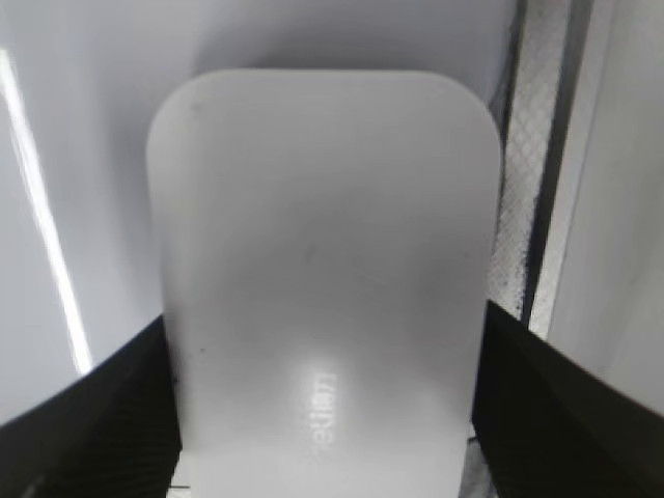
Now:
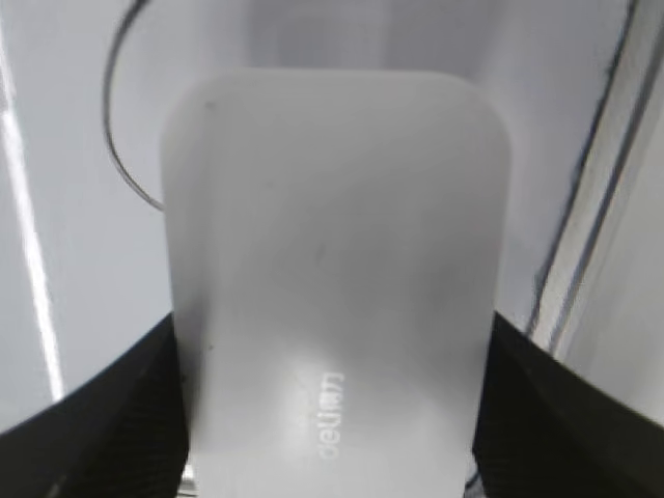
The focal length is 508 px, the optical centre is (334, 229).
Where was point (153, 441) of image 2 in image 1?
on the gripper
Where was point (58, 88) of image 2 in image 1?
out of view
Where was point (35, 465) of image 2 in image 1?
on the gripper
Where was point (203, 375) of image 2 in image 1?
moved
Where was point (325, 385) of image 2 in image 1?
moved
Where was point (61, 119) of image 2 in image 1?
out of view
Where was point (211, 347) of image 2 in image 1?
moved
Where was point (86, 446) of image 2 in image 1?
on the gripper
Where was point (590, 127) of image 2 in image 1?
out of view
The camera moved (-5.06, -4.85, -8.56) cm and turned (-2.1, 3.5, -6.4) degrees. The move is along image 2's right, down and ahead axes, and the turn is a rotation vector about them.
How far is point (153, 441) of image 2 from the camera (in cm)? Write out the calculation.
Same point in image 1: it moves with the camera, so can't triangulate
Estimated depth ≈ 8.8 cm
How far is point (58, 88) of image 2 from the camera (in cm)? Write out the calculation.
Same point in image 1: out of view, so can't triangulate
Estimated depth ≈ 17.2 cm
